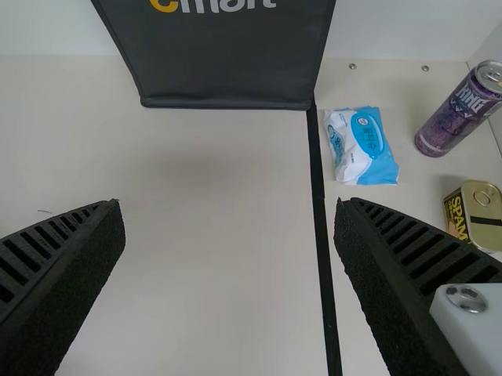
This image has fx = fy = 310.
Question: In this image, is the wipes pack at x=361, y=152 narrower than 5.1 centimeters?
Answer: no

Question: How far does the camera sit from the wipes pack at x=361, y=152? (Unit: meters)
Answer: Somewhere near 0.439 meters.

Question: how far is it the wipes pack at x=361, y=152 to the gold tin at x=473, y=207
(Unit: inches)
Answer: About 6.6 inches, straight-line.

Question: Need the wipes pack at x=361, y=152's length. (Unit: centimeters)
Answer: Looks like 11.7 centimeters.

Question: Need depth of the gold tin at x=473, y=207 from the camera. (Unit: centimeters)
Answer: Maybe 41.8 centimeters.

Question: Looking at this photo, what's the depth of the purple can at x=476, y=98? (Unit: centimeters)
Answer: Approximately 38.4 centimeters.

